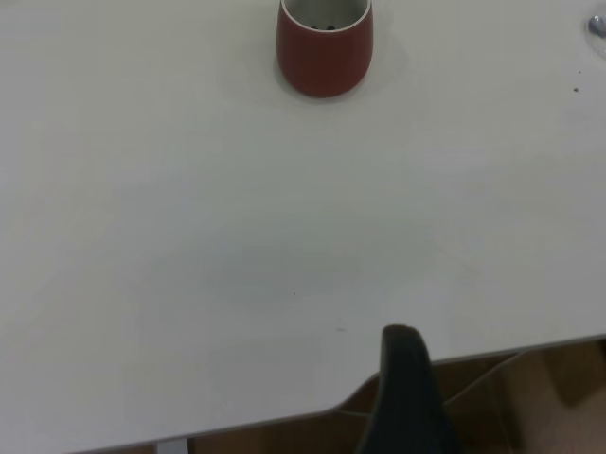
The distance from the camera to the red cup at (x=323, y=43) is 496 mm.
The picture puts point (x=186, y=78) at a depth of 562 mm.
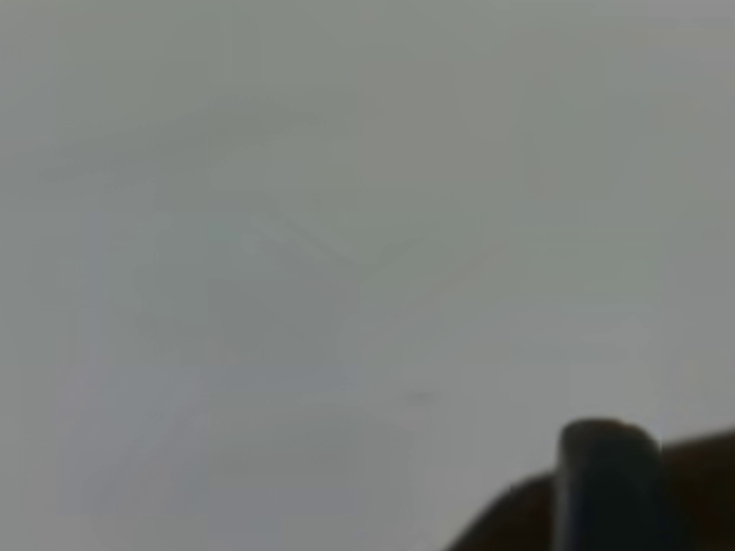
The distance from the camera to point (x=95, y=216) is 525 mm.
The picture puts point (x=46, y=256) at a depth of 522 mm.
